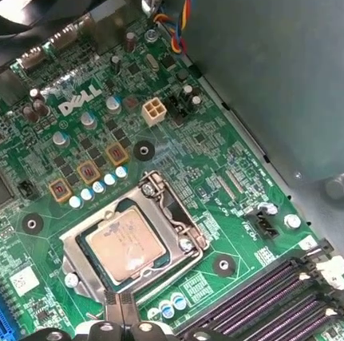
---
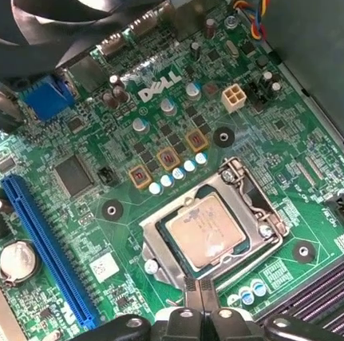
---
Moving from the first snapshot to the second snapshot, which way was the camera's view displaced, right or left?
left
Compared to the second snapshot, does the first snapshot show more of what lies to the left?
no
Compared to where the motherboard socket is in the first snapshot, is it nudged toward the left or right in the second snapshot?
right
